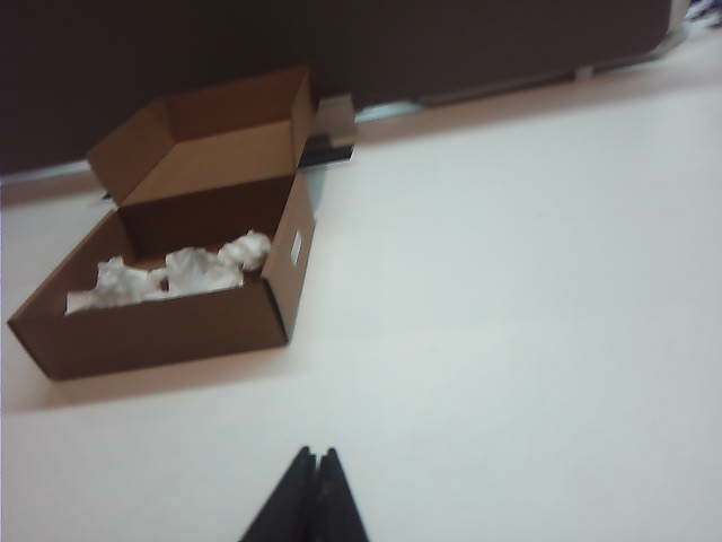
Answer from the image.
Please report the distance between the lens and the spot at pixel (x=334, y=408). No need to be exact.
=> 0.33 m.
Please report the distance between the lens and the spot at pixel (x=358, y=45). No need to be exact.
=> 0.69 m.
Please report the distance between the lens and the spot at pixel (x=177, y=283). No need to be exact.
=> 0.38 m.
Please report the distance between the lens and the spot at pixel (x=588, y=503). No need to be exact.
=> 0.25 m.
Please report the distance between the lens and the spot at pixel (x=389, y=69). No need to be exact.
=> 0.71 m.
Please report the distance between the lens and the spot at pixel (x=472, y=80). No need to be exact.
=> 0.72 m.
